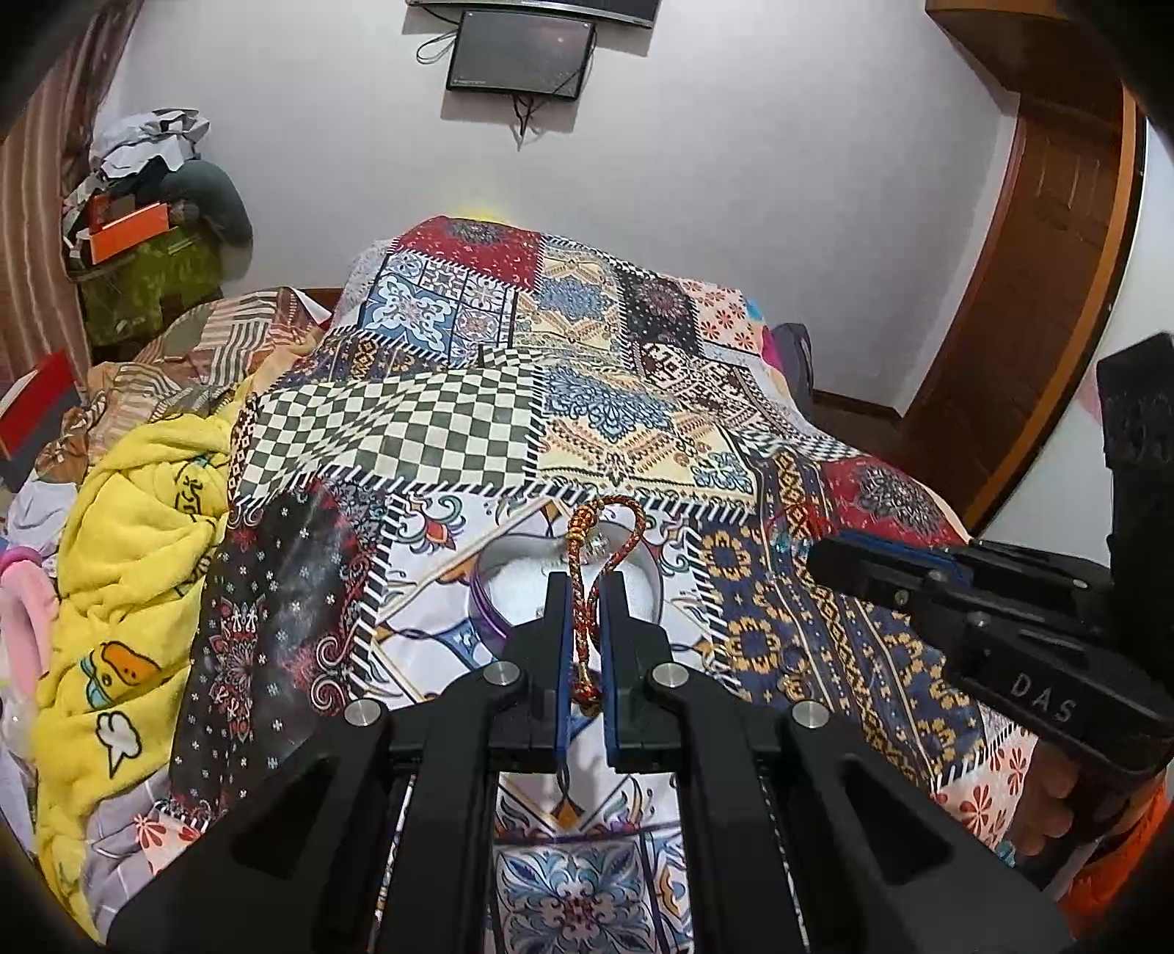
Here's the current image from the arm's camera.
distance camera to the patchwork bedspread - 0.347 meters.
